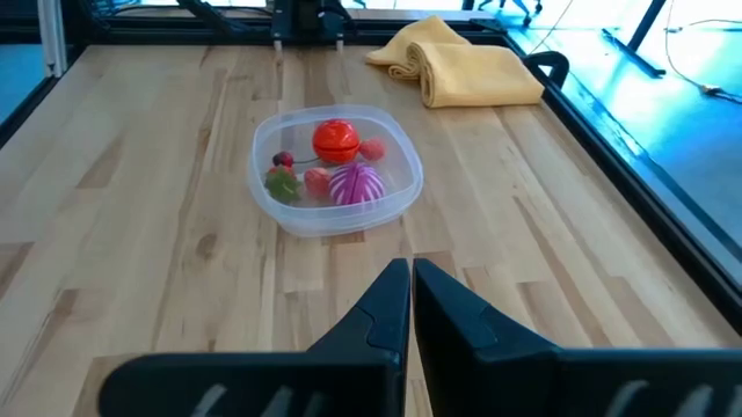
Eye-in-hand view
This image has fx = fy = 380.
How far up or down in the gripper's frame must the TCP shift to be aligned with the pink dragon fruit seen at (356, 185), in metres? 0.054 metres down.
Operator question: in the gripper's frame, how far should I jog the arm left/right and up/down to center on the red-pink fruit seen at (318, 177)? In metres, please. 0.074 metres to the left; 0.052 metres down.
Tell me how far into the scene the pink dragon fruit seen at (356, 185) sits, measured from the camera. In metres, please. Approx. 0.379 metres.
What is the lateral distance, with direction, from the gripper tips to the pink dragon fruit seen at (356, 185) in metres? 0.033 metres to the left.
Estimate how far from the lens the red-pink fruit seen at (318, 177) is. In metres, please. Approx. 0.399 metres.
